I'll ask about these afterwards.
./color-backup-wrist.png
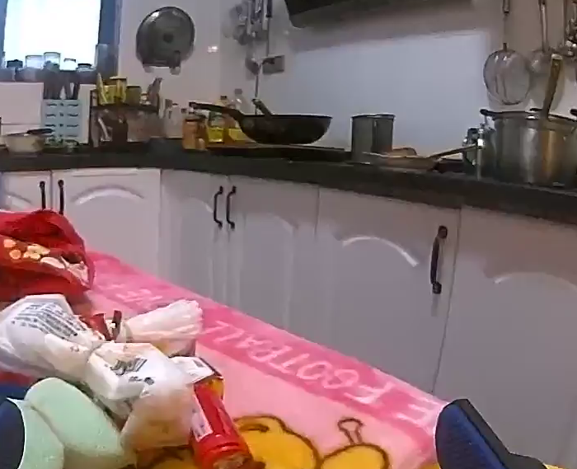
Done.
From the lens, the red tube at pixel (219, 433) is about 30.6 cm away.
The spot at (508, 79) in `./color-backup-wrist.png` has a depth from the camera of 130.7 cm.
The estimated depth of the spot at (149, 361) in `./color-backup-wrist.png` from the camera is 31.1 cm.
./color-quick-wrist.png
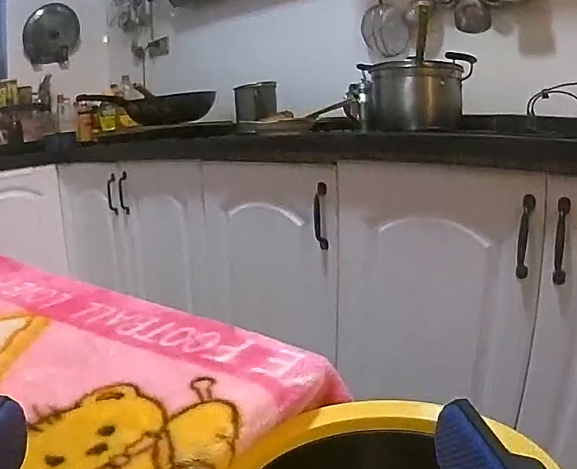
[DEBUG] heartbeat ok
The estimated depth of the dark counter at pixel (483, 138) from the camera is 71.8 cm.
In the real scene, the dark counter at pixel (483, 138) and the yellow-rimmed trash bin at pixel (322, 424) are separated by 50.6 cm, point to point.
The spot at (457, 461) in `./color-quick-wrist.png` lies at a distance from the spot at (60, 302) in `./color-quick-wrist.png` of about 58.8 cm.
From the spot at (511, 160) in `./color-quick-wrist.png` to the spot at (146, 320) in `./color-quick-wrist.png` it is 55.3 cm.
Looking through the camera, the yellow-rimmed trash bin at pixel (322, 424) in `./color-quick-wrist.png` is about 41.8 cm away.
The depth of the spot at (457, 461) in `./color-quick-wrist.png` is 10.0 cm.
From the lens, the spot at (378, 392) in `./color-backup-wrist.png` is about 44.1 cm away.
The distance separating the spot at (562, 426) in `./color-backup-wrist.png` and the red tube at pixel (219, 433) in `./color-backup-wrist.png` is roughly 69.4 cm.
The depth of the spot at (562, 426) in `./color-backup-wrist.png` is 72.7 cm.
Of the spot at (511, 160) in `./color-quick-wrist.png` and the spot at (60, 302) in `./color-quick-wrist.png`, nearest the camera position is the spot at (60, 302) in `./color-quick-wrist.png`.
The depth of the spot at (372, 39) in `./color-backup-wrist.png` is 172.0 cm.
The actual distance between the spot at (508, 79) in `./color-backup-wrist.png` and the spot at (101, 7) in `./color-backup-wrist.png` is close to 189.4 cm.
